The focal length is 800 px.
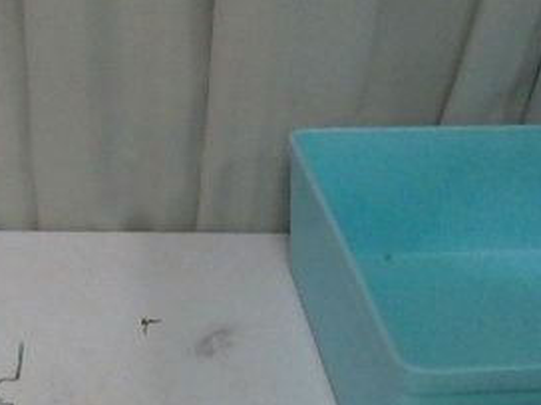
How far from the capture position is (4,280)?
0.532m

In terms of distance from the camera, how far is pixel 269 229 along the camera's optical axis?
24.11 inches

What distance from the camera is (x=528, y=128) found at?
566 mm

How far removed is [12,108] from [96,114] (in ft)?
0.189

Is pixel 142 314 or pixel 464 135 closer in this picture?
pixel 142 314

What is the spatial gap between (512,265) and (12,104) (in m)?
0.374

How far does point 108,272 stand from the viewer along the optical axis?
1.809 ft

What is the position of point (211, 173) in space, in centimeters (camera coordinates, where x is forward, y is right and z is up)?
(57.3, -4.3, 2.1)

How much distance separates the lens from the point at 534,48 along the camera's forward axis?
56.1 cm

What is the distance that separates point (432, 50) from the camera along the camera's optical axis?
1.824 ft

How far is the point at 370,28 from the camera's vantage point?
53.0 cm

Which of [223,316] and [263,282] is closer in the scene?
[223,316]

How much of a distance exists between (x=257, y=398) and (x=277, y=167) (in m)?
0.181

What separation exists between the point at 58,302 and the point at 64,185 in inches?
3.67

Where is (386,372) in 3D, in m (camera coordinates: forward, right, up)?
(0.361, 0.051, -0.076)

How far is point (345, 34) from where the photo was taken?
52.6 centimetres

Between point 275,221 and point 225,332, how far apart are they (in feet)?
0.413

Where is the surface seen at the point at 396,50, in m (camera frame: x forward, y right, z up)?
(0.552, 0.083, 0.102)

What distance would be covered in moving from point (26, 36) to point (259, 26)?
0.487ft

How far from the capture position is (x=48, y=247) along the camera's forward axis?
572mm
